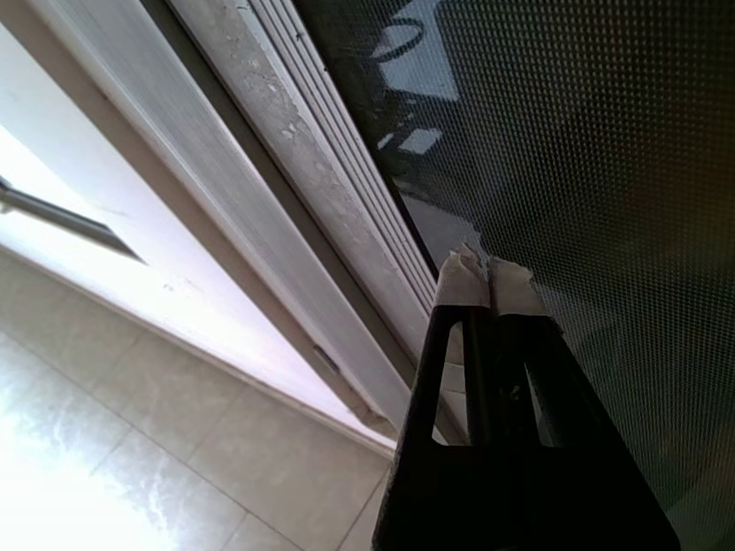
Prompt: Does the spot at pixel 168,474 appear closer to the camera than the spot at pixel 284,537 in this picture? Yes or no?
Response: no

Prompt: Is it more than 0.72 meters from the camera to the spot at pixel 149,539? Yes or no?
Response: yes

Prompt: If I'm looking through this camera, how far away is the spot at pixel 140,419? Answer in metres. Leave out the unit.
Response: 1.91

Prompt: The spot at pixel 59,540 is how far from the camera? Answer in metres. Leave out the unit.
Response: 1.77

Prompt: Depth to the spot at pixel 222,510, please. Answer in metres. Leave out the unit.
Response: 1.57

